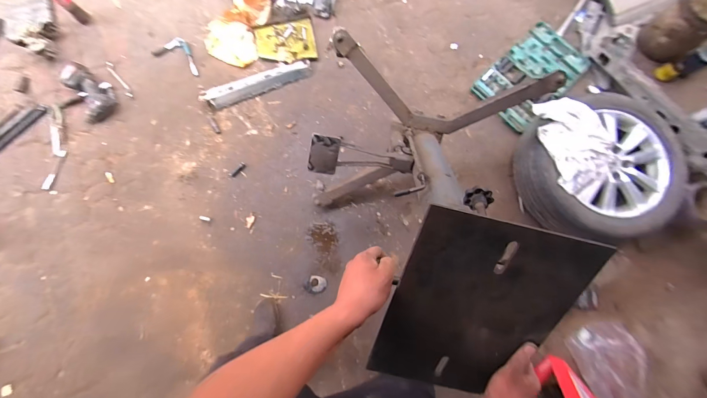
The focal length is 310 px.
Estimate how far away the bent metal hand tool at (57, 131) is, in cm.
136.8
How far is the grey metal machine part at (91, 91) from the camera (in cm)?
133.7
